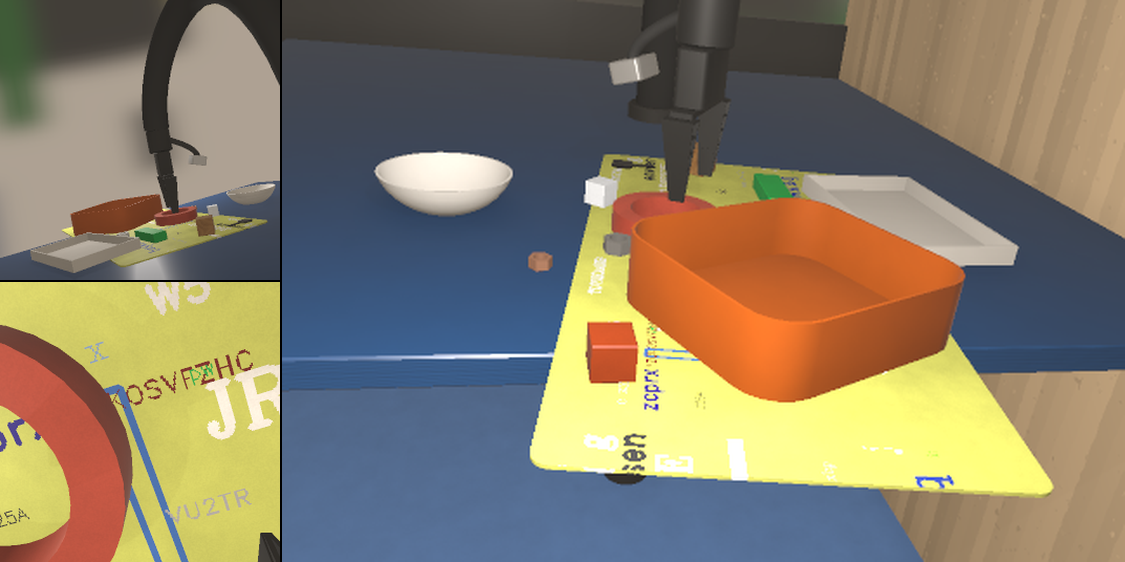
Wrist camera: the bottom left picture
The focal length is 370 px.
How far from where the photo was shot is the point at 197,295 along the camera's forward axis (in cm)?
12.5

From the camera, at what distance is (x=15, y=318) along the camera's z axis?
134mm

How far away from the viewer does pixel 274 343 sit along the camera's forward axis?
12.8cm

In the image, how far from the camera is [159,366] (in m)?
0.135

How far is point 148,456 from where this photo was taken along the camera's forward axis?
14.8 centimetres
